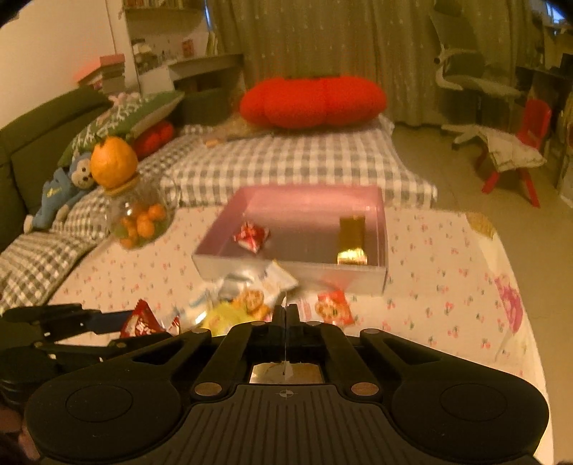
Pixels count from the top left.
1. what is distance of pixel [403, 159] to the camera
~1355 mm
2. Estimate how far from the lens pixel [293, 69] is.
~1748 mm
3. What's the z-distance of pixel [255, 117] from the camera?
~588 mm
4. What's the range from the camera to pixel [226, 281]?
~350 mm
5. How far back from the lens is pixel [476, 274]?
~304 mm
